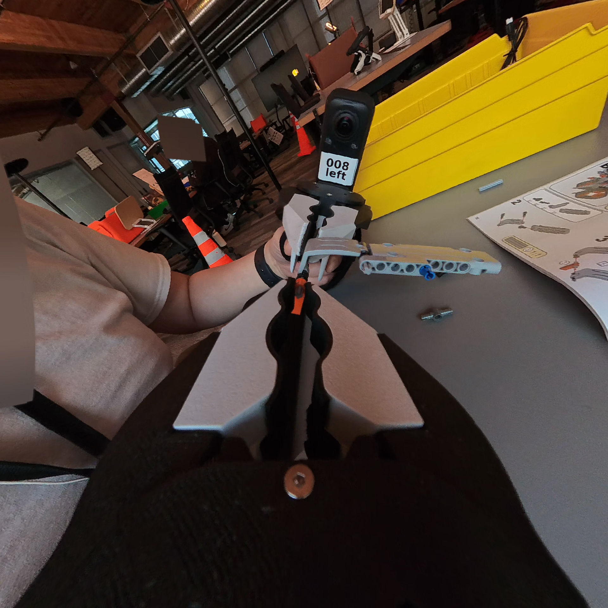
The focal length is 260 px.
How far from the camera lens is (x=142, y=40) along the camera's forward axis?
490.5 cm

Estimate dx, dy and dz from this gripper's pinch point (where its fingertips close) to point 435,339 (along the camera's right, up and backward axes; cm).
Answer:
(10.6, -4.2, -4.9)

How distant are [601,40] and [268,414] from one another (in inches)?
16.27

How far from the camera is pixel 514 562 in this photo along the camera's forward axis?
1.59 inches

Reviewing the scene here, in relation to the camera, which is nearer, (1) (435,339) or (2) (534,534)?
(2) (534,534)

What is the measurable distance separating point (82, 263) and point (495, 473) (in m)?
0.394

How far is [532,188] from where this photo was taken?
26.4cm

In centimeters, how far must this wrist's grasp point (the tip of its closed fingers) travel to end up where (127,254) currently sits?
32.0

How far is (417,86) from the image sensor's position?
41.6 centimetres

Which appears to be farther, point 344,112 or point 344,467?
point 344,112

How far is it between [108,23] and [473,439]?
25.131ft

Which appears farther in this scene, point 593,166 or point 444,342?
point 593,166

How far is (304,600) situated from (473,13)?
15.951 ft

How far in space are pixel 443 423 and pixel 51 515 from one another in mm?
260

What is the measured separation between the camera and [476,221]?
0.269 m

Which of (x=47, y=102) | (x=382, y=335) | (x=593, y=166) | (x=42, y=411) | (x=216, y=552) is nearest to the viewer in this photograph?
(x=216, y=552)

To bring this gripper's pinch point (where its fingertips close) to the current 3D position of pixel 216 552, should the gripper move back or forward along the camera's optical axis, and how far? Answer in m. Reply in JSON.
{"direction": "back", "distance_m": 0.112}

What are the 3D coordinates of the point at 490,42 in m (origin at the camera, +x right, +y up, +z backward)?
(0.271, 0.379, -0.370)

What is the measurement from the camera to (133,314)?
0.354 metres

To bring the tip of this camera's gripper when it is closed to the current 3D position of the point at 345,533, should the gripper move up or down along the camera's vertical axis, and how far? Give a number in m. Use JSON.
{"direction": "down", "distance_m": 0.052}

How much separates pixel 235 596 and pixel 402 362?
66mm

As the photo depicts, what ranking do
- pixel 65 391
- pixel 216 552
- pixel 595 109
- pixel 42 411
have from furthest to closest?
pixel 595 109 > pixel 65 391 > pixel 42 411 > pixel 216 552

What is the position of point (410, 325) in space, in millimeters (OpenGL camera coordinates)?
(94, -19, -223)

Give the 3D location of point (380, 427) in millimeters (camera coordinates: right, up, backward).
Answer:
(19, -31, -64)

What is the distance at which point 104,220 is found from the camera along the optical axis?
2314mm

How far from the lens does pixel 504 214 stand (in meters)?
0.257

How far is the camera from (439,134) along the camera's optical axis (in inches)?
11.51
